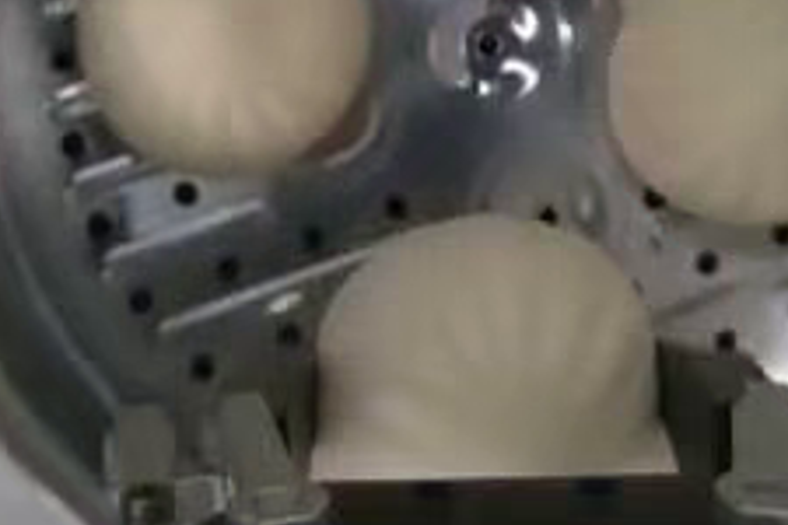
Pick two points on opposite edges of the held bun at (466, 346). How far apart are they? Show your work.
Actual size: about 6.9 cm
Endpoints: (321, 350), (653, 342)
Size in the image = sqrt((653 - 321)^2 + (350 - 342)^2) = 332 px
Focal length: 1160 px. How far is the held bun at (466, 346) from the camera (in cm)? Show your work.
Distance = focal length * actual size / size in the image = 1160 * 6.9 / 332 = 24.1 cm
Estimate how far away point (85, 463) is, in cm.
25.1
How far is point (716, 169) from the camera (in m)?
0.302
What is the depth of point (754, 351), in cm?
31.9
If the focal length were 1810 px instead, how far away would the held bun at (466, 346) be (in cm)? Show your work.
Distance = focal length * actual size / size in the image = 1810 * 6.9 / 332 = 37.6 cm
